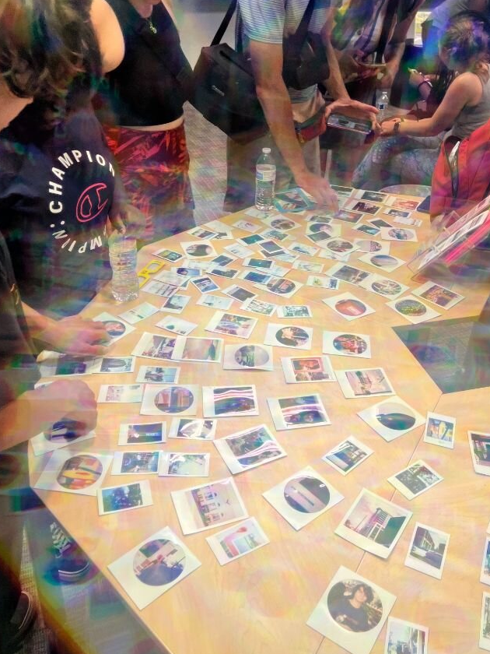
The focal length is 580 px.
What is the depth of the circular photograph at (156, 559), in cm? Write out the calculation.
Endpoints: (134, 567), (183, 567)
Real size ≈ 5.5 cm
Size in the image = 183 - 134 = 49 px
Distance from the camera = focal length · real size / size in the image = 580 · 5.5 / 49 = 65.1 cm
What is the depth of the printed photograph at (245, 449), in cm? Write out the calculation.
Endpoints: (222, 458), (276, 440)
Real size ≈ 8.2 cm
Size in the image = √((276 - 222)² + (458 - 440)²) = 57 px
Distance from the camera = focal length · real size / size in the image = 580 · 8.2 / 57 = 83.4 cm
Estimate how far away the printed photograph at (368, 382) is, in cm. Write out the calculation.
Endpoints: (338, 384), (389, 380)
Real size ≈ 8.5 cm
Size in the image = √((389 - 338)² + (384 - 380)²) = 51 px
Distance from the camera = focal length · real size / size in the image = 580 · 8.5 / 51 = 96.7 cm
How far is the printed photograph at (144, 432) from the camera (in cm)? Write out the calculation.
Endpoints: (119, 435), (165, 433)
Real size ≈ 6.7 cm
Size in the image = √((165 - 119)² + (435 - 433)²) = 46 px
Distance from the camera = focal length · real size / size in the image = 580 · 6.7 / 46 = 84.5 cm
